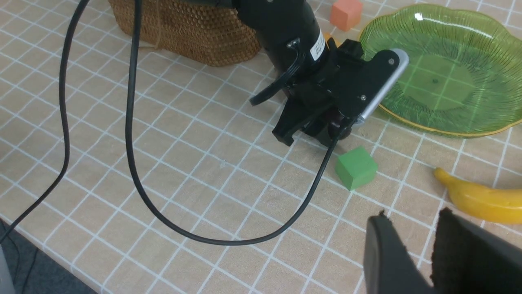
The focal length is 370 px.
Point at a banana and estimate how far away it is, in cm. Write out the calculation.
Pixel: (492, 204)
Edges: (473, 216), (481, 185)
Span in the image = sqrt((481 - 473)^2 + (216 - 185)^2) = 32 px
Real span: about 3.6 cm
Distance from the camera = focal length * real span / span in the image = 370 * 3.6 / 32 = 41.6 cm
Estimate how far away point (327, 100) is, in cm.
37.7
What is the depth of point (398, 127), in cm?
50.5
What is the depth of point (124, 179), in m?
0.483
